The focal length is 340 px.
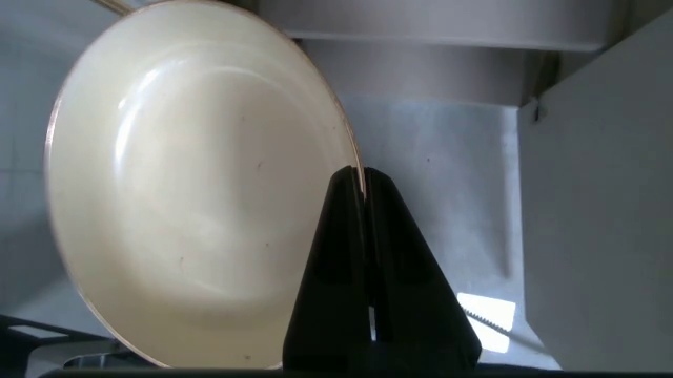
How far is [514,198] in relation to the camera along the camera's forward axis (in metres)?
0.752

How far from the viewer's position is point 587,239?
373 millimetres

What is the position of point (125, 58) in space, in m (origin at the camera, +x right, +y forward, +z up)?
(-0.098, 0.160, 0.060)

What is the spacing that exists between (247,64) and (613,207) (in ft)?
1.131

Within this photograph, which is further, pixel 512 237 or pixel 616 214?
pixel 512 237

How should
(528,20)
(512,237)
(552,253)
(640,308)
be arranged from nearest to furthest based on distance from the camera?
(640,308) → (528,20) → (552,253) → (512,237)

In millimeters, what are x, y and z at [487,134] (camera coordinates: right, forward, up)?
(332, 754, 115)

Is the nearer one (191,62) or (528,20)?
(191,62)

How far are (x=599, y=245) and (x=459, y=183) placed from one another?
1.435 feet

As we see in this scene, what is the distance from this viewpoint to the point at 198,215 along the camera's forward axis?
0.596 feet

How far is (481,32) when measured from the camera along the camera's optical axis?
376 millimetres

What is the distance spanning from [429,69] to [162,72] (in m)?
0.589

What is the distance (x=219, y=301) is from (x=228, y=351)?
26 mm

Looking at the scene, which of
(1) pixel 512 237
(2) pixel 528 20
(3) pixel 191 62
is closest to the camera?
(3) pixel 191 62

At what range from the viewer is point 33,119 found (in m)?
0.595

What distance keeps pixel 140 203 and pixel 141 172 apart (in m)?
0.016

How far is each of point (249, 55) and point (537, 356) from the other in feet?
2.936

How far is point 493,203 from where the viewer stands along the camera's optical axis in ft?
2.507

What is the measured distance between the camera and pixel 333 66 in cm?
70.9

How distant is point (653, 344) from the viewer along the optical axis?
0.887 feet

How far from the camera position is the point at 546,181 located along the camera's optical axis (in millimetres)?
498

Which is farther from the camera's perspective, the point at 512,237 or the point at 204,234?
the point at 512,237

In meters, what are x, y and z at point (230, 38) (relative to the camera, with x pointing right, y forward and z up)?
(-0.046, 0.151, 0.065)
